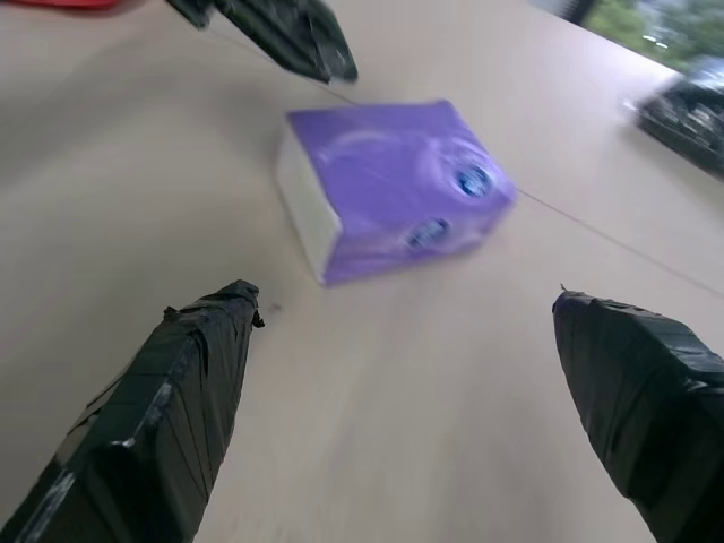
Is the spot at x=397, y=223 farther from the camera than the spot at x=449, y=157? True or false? false
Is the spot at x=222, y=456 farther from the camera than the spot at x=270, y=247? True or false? false
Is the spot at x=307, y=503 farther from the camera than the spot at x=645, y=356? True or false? true
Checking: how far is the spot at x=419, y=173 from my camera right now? 0.232 m
